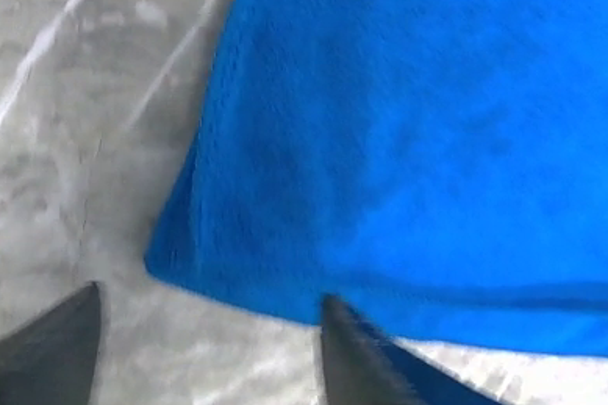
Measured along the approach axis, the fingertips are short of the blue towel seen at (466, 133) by 8.0 cm.
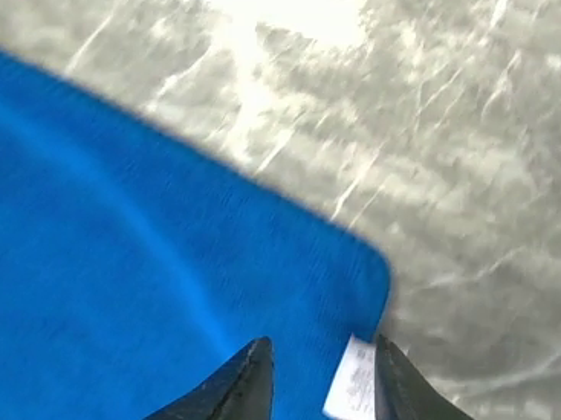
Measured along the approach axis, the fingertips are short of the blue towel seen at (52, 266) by 4.4 cm.
